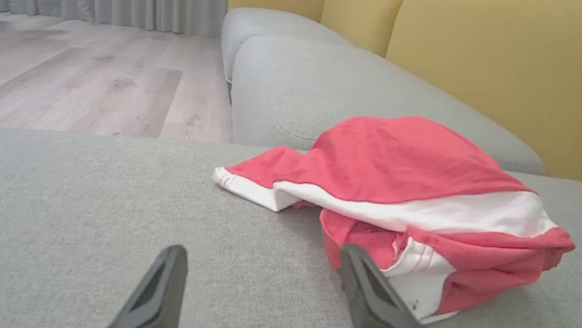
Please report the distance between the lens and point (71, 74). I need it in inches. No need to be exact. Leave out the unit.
76
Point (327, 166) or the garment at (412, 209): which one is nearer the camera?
garment at (412, 209)
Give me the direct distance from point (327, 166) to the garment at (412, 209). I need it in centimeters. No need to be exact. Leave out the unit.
8
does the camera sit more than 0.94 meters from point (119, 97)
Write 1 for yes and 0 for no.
1
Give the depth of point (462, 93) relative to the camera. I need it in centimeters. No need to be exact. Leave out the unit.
115
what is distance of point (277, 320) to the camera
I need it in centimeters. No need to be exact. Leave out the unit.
22
